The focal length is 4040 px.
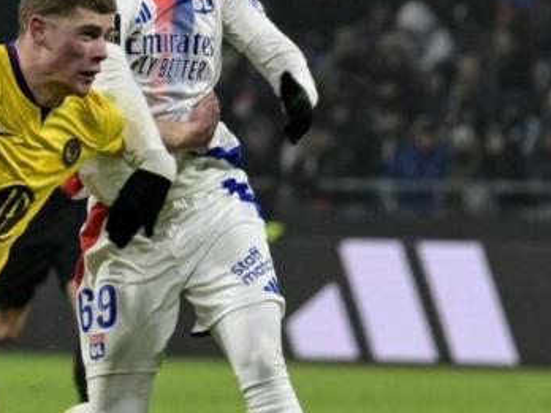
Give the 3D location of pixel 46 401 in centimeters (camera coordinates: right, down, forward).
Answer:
(-158, 134, 2786)

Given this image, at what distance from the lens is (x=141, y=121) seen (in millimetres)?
12265

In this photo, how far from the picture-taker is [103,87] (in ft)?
41.0

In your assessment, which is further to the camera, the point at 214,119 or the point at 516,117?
the point at 516,117

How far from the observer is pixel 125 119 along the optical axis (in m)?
12.3

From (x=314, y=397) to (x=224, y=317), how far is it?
16.0m

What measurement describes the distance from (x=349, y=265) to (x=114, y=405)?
21.2 m

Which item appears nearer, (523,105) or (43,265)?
(43,265)

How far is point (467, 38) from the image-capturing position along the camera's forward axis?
40.5m

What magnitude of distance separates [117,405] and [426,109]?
2562cm

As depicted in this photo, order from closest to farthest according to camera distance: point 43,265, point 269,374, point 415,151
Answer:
point 269,374
point 43,265
point 415,151

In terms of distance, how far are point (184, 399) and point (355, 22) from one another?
1339 centimetres

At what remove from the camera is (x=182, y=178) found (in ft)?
44.4

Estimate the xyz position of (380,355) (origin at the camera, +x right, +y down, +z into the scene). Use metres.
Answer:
(0.91, 1.28, 34.93)

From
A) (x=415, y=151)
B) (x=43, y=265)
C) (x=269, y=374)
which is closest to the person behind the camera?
(x=269, y=374)

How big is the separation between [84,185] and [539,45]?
27.2 metres

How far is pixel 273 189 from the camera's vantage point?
36819mm

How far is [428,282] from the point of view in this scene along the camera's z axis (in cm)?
3426

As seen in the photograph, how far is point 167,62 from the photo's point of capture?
13439 millimetres

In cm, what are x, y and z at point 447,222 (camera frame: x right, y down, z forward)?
(149, 14, 3506)

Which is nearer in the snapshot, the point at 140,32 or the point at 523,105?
the point at 140,32

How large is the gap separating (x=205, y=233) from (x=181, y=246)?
9 centimetres

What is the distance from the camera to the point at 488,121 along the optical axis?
38.1 m
